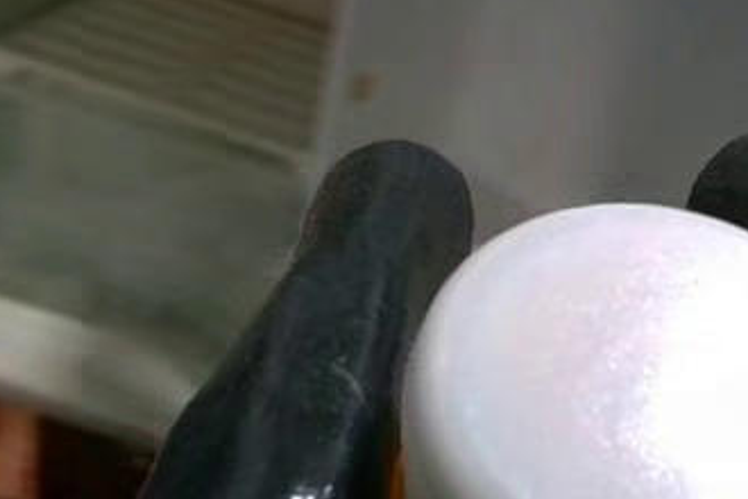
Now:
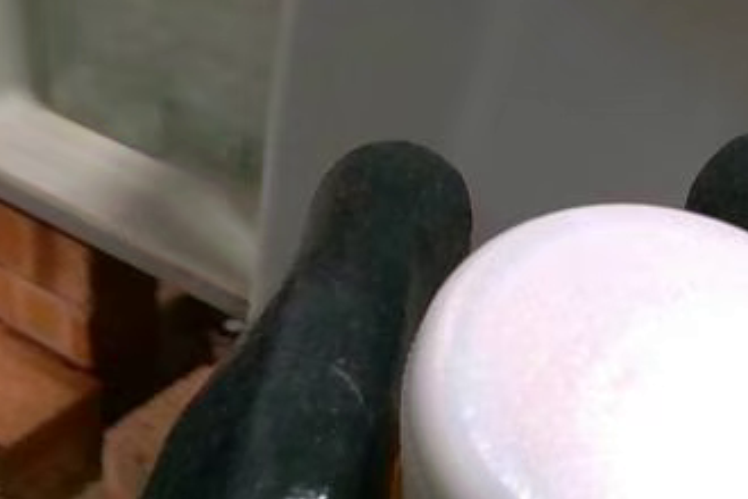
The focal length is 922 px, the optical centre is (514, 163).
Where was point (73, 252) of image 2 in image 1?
[17, 418]
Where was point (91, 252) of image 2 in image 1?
[36, 418]
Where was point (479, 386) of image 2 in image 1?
moved
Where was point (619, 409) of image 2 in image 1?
moved
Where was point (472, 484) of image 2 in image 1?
moved
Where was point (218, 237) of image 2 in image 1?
[162, 391]
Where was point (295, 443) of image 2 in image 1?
on the gripper
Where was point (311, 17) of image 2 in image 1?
hidden
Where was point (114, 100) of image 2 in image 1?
[38, 276]
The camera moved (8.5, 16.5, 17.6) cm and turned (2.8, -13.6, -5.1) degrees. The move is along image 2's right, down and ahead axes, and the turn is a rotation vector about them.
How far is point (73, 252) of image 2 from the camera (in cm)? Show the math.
Same point in image 1: (17, 418)
Lens distortion: small
With the camera's turn undone = (17, 418) rotated by (-2.8, 13.6, 5.1) degrees = (247, 408)
Shift in x = 247 - 73 = 174 px
Pixels from centre = 247 - 514 = -267 px
Depth = (focal length * move right - pixels from centre * move ahead) / shift = (922 * 8.5 - (-267) * 17.6) / 174 = (7837 - (-4699.2)) / 174 = 12536.2 / 174 = 72.0 cm
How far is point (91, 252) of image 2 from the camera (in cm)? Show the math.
Same point in image 1: (36, 418)
Lens distortion: small
With the camera's turn undone = (36, 418) rotated by (-2.8, 13.6, 5.1) degrees = (263, 411)
Shift in x = 263 - 91 = 172 px
Pixels from centre = 263 - 514 = -251 px
Depth = (focal length * move right - pixels from centre * move ahead) / shift = (922 * 8.5 - (-251) * 17.6) / 172 = (7837 - (-4417.6)) / 172 = 12254.6 / 172 = 71.2 cm
